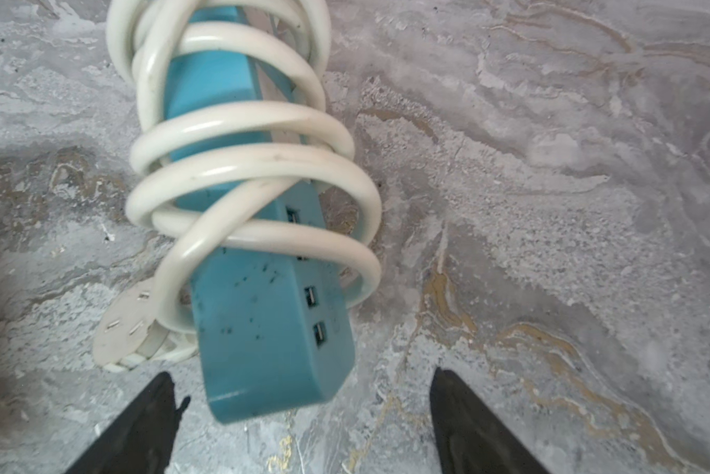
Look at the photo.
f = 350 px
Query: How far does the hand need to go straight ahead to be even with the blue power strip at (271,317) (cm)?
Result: 0.6
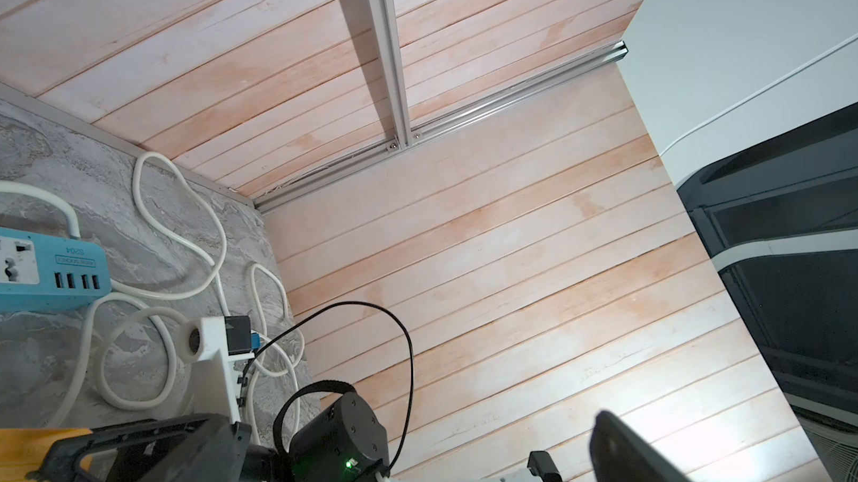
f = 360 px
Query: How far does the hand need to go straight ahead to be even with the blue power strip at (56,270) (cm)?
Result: 17.5
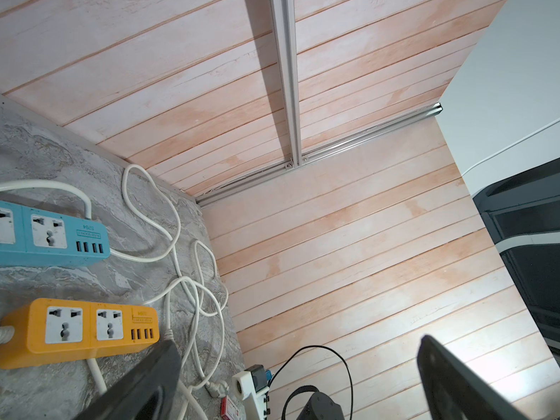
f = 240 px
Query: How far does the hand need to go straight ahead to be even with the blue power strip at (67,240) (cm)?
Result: 17.0
